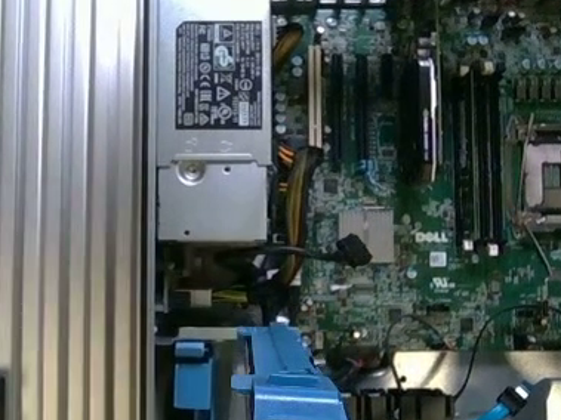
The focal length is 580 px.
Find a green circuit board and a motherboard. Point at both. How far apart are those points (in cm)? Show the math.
Green circuit board: pixel (449, 284), depth: about 48.0 cm
Motherboard: pixel (524, 209), depth: about 47.9 cm
Offset in the image plane: about 8.8 cm
Depth offset = 48.0 - 47.9 = 0.1 cm
Distance = sqrt(offset in the image plane^2 + depth offset^2) = sqrt(8.8^2 + 0.1^2) = 8.8 cm
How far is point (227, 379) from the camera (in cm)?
35.7
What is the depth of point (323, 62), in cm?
48.4
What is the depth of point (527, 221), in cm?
47.2
